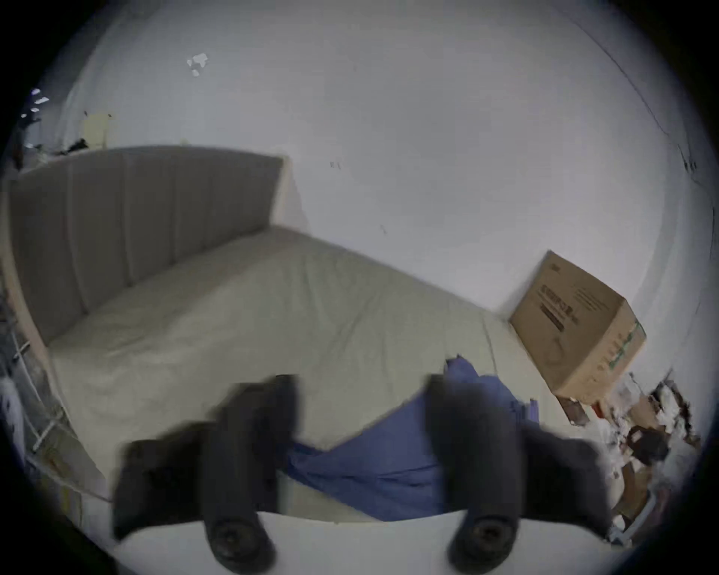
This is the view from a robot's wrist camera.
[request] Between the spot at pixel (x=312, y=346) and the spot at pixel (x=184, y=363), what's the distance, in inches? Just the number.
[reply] 10.9
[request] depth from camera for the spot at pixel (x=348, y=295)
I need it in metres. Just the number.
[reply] 0.708
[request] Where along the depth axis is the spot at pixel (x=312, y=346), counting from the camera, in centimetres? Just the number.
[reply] 46.0
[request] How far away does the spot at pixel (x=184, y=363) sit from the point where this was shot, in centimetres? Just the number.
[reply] 29.1
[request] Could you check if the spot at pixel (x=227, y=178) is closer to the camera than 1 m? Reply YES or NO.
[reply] YES
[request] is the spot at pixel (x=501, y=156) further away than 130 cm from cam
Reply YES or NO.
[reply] NO
